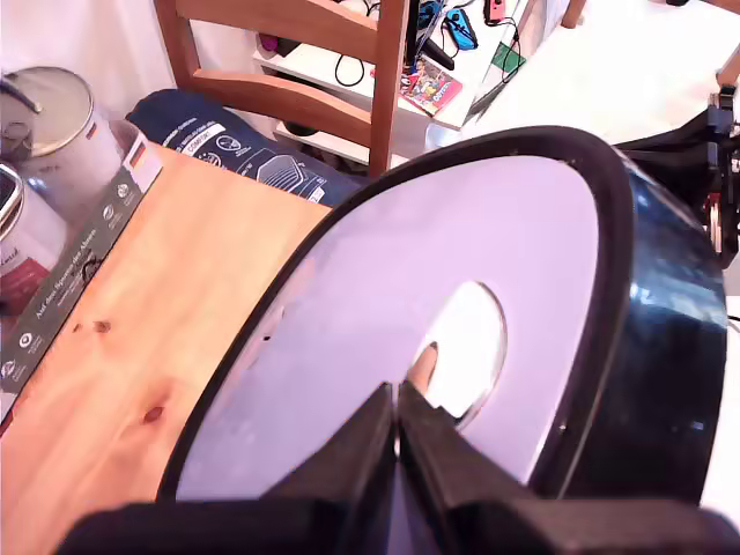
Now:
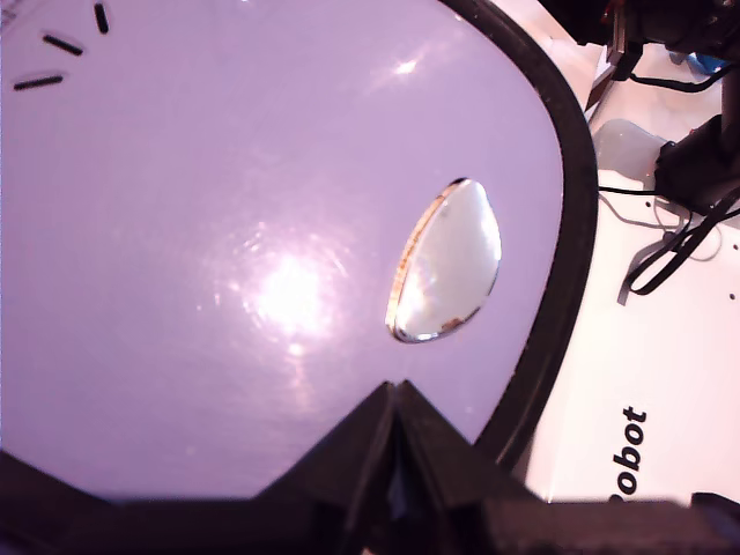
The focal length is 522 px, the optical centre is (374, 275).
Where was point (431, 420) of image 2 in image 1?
on the gripper
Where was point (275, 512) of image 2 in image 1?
on the gripper
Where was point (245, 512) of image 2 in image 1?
on the gripper
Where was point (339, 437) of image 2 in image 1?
on the gripper
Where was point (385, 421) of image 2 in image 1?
on the gripper
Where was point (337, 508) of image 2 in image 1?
on the gripper
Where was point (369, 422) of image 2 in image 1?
on the gripper
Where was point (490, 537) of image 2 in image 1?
on the gripper
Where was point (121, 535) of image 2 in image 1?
on the gripper
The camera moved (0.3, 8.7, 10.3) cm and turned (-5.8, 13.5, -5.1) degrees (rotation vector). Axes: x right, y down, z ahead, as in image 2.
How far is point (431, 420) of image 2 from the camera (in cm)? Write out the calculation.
Same point in image 1: it moves with the camera, so can't triangulate
Estimated depth ≈ 10.7 cm
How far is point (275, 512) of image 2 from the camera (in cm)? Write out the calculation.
Same point in image 1: it moves with the camera, so can't triangulate
Estimated depth ≈ 5.7 cm
